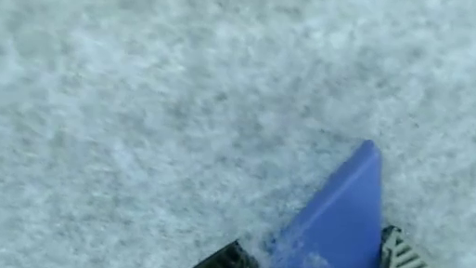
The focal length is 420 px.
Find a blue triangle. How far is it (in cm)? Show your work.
Pixel: (327, 253)
Endpoints: (278, 237), (380, 238)
Size in pixels = √((380 - 278)² + (238 - 237)²) = 102 px
Real size ≈ 2.6 cm
Distance = focal length · real size / size in pixels = 420 · 2.6 / 102 = 10.7 cm
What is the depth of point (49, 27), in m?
0.08
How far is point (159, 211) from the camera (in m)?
0.11
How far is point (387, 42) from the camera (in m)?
0.09
